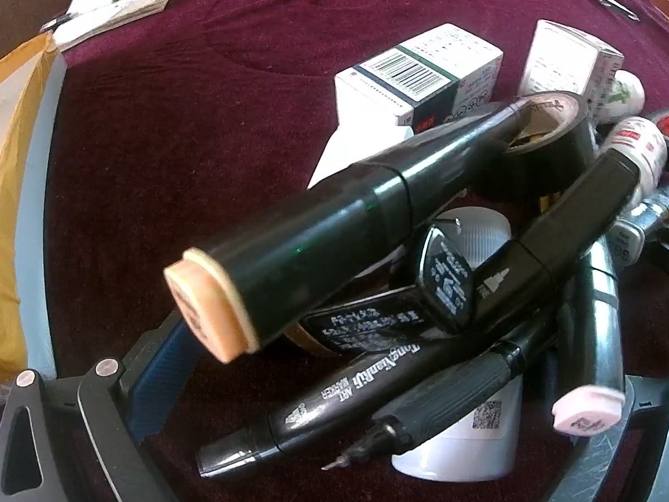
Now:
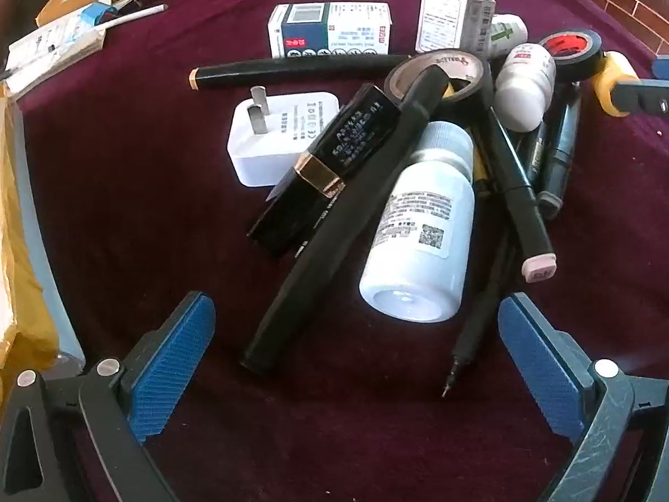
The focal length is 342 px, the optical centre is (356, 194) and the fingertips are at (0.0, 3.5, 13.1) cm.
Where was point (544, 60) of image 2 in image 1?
[653, 143]
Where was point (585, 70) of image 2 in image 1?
out of view
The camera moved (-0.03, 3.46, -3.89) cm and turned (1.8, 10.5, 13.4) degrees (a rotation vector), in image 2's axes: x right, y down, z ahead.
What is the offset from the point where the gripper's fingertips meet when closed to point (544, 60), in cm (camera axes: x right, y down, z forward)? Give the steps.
Same point in image 1: (653, 143)
Lens distortion: large, but it mostly cancels out here
Without the rotation = (653, 143) rotated by (-1.8, -10.5, -13.4) degrees = (541, 107)
Disparity in y = 107 − 60 = 47 px
Pixels from centre = 107 − 194 = -87 px
Depth = (focal length × move down − pixels from centre × move ahead) ÷ disparity = (342 × 3.46 − (-87) × (-3.89)) ÷ 47 = (1183.32 − 338.43) ÷ 47 = 844.89 ÷ 47 = 18.0 cm
Right of the camera ≈ 11.9 cm
Down from the camera ≈ -8.3 cm
Offset = (right, down, depth) − fingertips = (11.9, -8.3, 18.0) − (0.0, 3.5, 13.1) = (11.9, -11.8, 4.9) cm
Would the fingertips close on that exact spot? no
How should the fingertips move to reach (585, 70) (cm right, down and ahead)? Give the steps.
Same point in image 1: out of view, so can't triangulate
Depth ≈ 18.3 cm
Right of the camera ≈ 15.6 cm
Down from the camera ≈ -8.4 cm
Offset = (right, down, depth) − fingertips = (15.6, -8.4, 18.3) − (0.0, 3.5, 13.1) = (15.6, -11.9, 5.2) cm
Would the fingertips close on that exact spot? no
